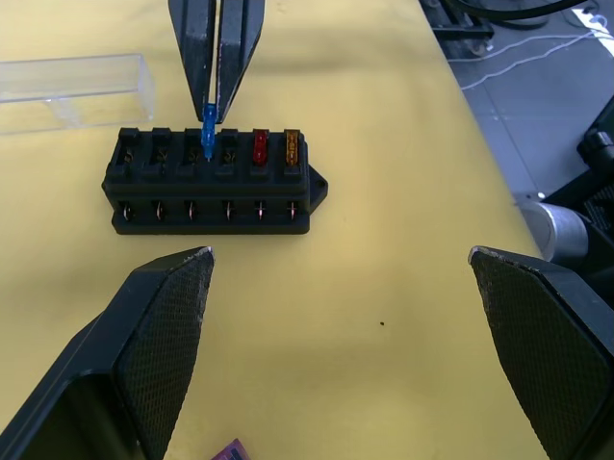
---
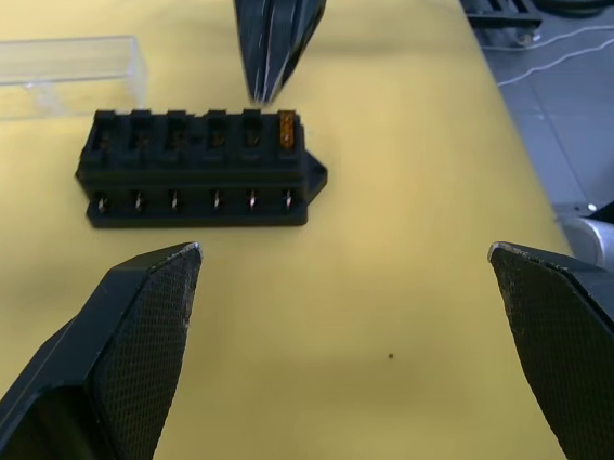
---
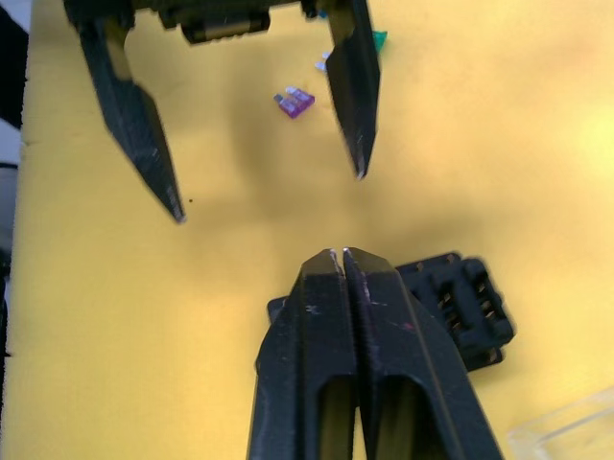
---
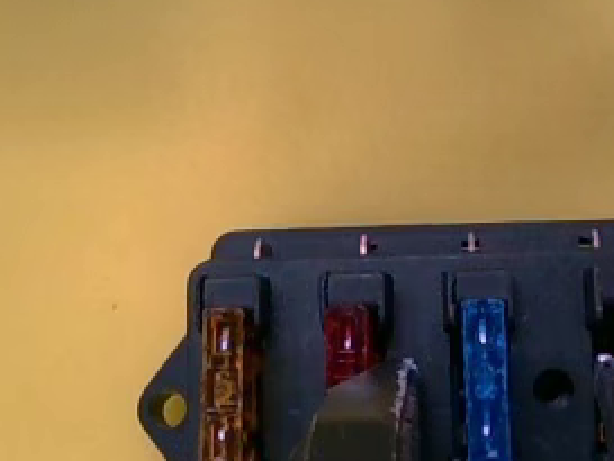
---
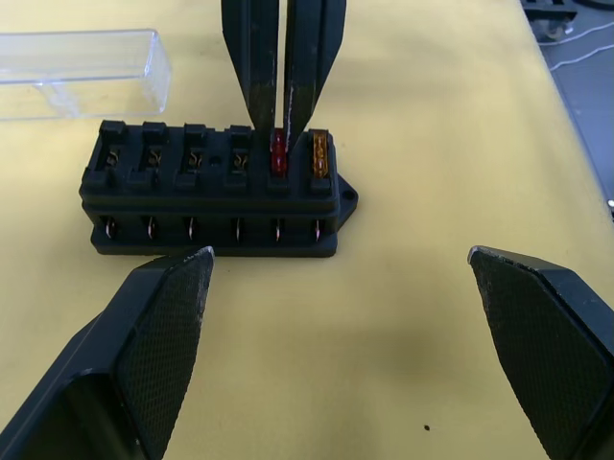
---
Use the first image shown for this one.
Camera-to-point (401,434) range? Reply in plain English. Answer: Point (401,434) sits about 0.138 meters away.
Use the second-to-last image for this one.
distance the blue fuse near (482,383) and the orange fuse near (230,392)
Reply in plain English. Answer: They're about 0.029 meters apart.
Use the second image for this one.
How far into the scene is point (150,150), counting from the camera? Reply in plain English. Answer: Point (150,150) sits about 0.169 meters away.
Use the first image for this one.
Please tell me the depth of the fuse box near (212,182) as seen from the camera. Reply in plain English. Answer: Its depth is about 0.166 meters.
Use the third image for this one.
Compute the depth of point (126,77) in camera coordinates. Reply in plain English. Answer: Roughly 0.128 meters.
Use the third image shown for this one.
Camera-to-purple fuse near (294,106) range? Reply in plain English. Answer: It's 0.215 meters away.
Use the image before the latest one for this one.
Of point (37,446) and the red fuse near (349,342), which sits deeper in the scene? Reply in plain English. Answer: It would be point (37,446).
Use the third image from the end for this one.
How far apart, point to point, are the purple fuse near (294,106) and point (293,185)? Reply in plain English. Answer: About 0.051 meters apart.
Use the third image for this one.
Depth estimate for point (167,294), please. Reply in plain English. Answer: That's 0.171 meters.
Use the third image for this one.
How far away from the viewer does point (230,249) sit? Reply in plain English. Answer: 0.182 meters from the camera.
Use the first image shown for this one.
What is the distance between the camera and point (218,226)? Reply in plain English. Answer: Maybe 0.178 meters.
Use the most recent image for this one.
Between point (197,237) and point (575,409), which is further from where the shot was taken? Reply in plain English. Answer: Point (197,237) is more distant.
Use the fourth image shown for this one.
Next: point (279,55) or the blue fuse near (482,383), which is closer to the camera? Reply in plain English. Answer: The blue fuse near (482,383) is closer.
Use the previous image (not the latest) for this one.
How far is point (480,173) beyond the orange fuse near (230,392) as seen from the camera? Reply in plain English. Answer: Point (480,173) sits 0.038 meters further back.
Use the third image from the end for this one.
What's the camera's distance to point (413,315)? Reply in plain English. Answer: The depth is 0.068 meters.
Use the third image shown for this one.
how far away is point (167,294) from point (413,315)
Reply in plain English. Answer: Around 0.133 meters.
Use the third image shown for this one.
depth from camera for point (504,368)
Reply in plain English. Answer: It's 0.166 meters away.
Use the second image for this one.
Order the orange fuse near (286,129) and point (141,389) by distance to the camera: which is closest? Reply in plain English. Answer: Pretty sure it's point (141,389).
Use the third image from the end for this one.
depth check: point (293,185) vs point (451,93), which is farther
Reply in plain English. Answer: Looks like point (451,93).
